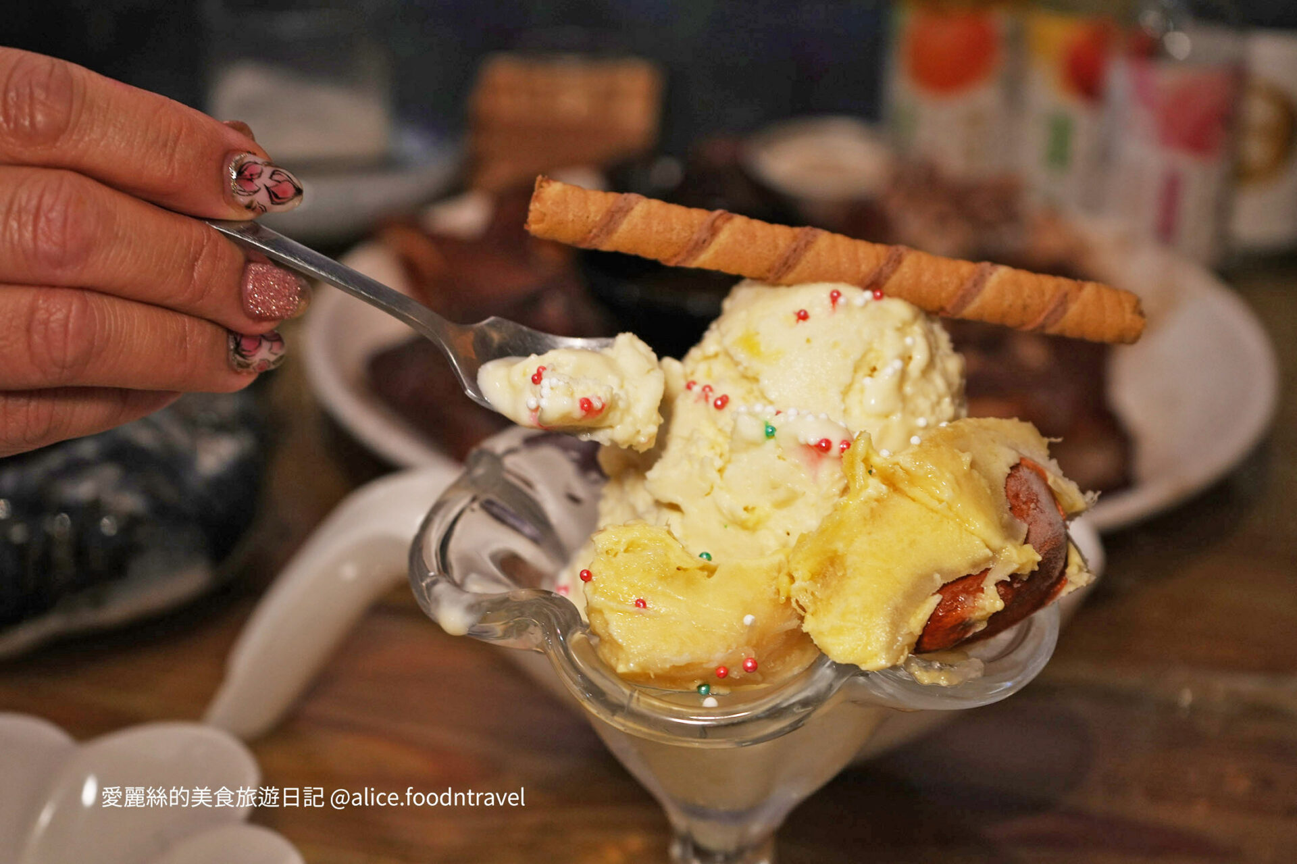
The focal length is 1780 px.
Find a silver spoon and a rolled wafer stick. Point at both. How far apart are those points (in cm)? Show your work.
Silver spoon: at (406, 309), depth: about 30.2 cm
Rolled wafer stick: at (827, 260), depth: about 30.9 cm
Difference across the image: about 7.3 cm
Depth difference = 30.9 - 30.2 = 0.7 cm
Total distance = sqrt(difference across the image^2 + depth difference^2) = sqrt(7.3^2 + 0.7^2) = 7.3 cm
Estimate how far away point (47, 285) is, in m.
0.29
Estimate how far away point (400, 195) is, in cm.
62.8
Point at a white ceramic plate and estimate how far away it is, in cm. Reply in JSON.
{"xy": [1153, 377], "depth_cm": 53.2}
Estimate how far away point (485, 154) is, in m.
0.69
